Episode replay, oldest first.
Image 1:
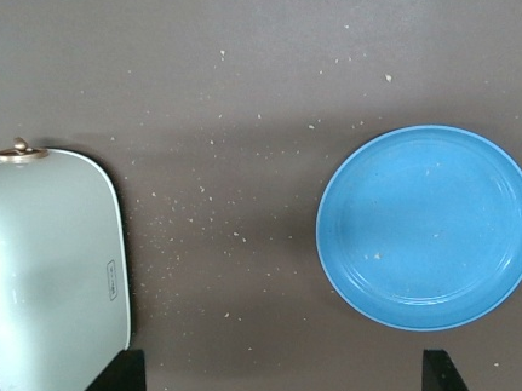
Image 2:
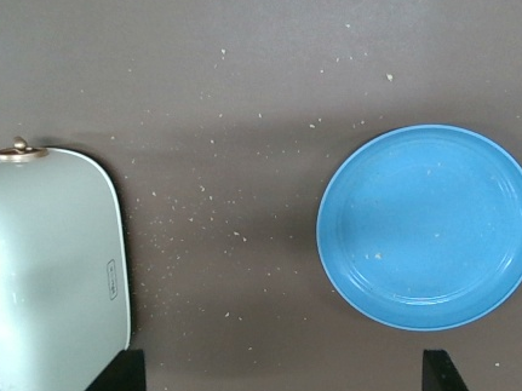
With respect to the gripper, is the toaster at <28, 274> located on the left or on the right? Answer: Left
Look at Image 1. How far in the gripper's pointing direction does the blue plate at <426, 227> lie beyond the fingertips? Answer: 27.8 centimeters
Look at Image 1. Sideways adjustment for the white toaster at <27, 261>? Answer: Left by 18.7 centimeters
